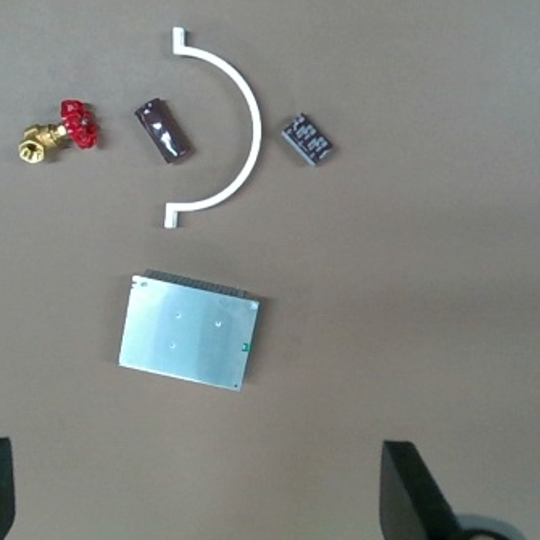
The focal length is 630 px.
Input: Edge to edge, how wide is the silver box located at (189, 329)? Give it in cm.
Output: 12.8
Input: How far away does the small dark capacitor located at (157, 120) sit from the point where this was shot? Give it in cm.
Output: 61.8
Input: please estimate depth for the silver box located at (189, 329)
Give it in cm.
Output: 63.7
